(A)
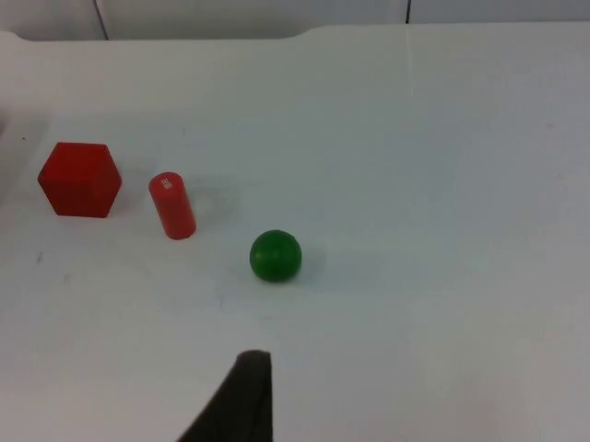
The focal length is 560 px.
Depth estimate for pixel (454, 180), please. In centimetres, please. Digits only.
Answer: 54.3
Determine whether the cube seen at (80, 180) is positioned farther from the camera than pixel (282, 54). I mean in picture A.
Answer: nope
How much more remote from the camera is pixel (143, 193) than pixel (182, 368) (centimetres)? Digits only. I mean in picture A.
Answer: 12.4
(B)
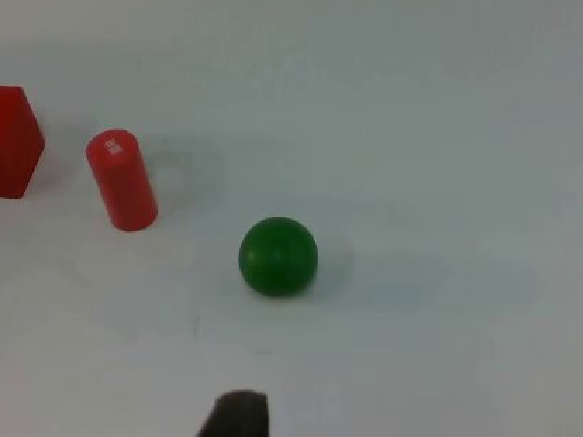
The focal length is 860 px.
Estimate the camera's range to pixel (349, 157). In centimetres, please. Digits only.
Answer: 54.6
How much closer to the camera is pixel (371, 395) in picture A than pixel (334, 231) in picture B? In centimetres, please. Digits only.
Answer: 10.0
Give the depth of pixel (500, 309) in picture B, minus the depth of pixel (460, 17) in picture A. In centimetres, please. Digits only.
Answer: -26.0
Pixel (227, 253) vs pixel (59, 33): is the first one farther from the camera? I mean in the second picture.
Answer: nope
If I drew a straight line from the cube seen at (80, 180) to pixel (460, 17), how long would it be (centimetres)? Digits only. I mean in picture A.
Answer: 51.4
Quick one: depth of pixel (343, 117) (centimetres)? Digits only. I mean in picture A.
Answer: 61.3
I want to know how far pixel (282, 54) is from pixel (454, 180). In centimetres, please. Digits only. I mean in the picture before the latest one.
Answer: 28.6
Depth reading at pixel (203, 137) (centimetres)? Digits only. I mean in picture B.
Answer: 56.5
